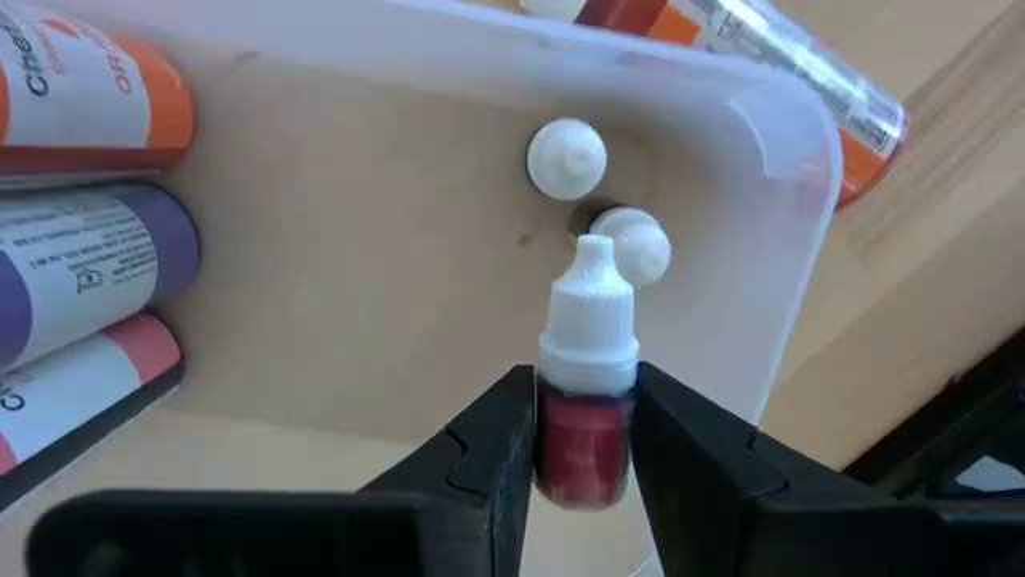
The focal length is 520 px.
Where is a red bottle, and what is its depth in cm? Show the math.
Pixel: (585, 433)
Edges: (574, 508), (599, 236)
Size in pixels = √((599 − 574)² + (508 − 236)²) = 273 px
True size ≈ 4.8 cm
Depth = focal length × true size / size in pixels = 520 × 4.8 / 273 = 9.1 cm
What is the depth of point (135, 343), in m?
0.136
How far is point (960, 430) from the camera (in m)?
0.182
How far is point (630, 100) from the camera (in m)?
0.147
